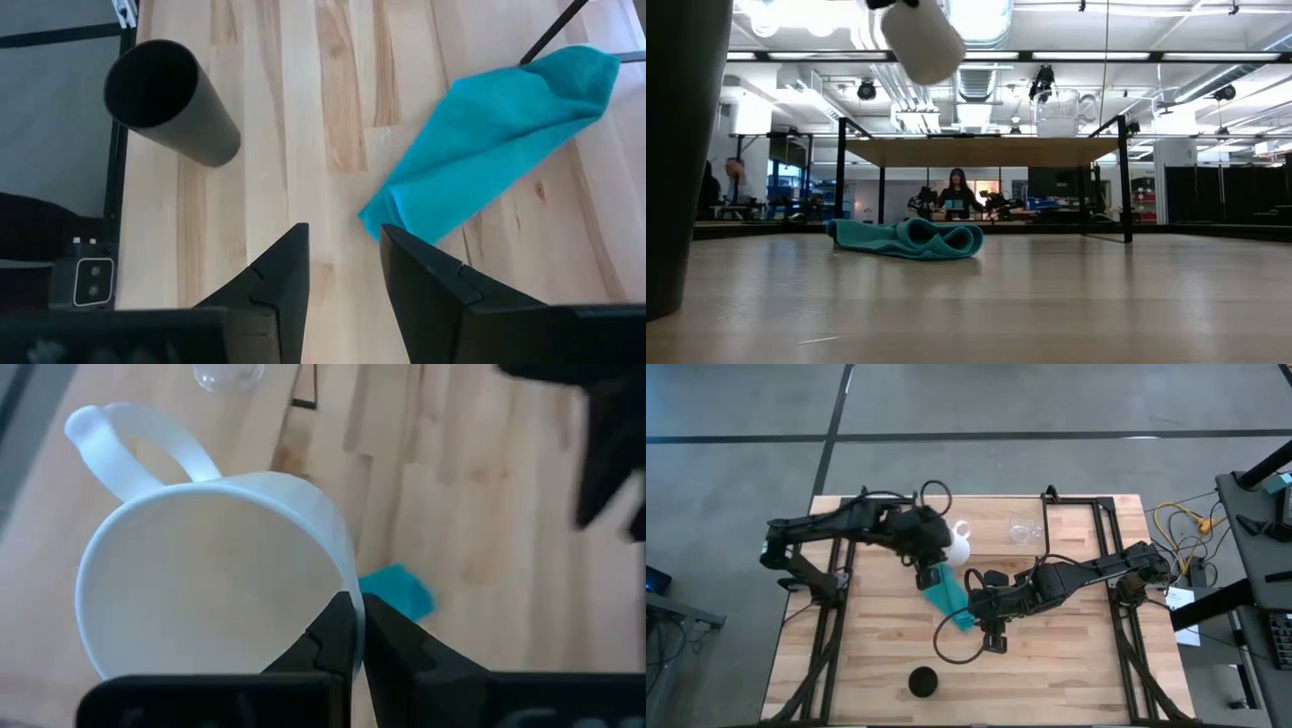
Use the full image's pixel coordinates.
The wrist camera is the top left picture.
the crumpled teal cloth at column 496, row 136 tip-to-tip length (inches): 11.9
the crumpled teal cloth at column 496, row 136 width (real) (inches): 4.5
